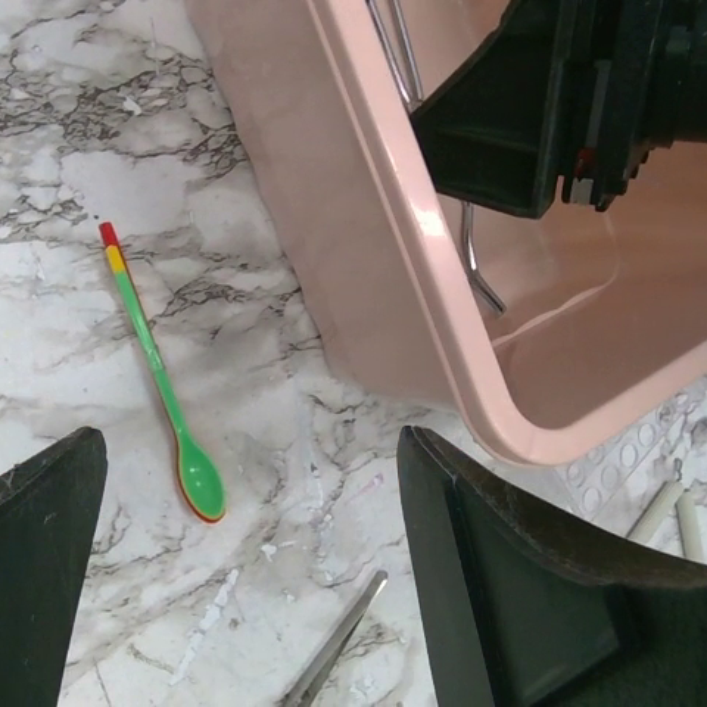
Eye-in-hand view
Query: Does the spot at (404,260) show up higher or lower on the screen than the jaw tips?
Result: In the shot, the spot at (404,260) appears higher than the jaw tips.
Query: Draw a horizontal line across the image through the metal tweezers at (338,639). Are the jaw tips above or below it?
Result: The jaw tips appear above the metal tweezers at (338,639) in the image.
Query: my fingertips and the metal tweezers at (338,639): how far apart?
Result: My estimate: 8.7 in.
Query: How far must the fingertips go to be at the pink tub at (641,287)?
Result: Approximately 10.6 in.
